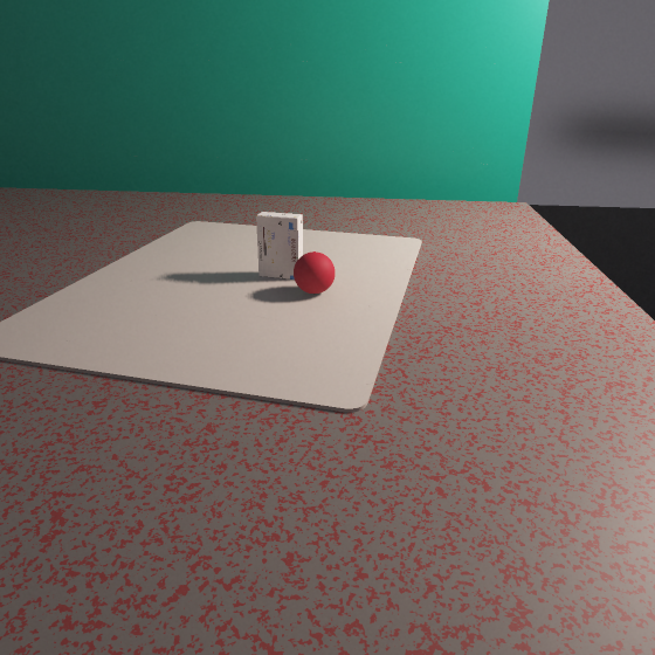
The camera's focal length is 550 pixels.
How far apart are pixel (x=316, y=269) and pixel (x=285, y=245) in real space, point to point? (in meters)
0.061

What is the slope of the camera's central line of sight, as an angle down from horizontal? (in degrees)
25

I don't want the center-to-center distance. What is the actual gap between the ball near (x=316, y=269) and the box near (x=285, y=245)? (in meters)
0.016

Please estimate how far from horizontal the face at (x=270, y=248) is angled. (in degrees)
90

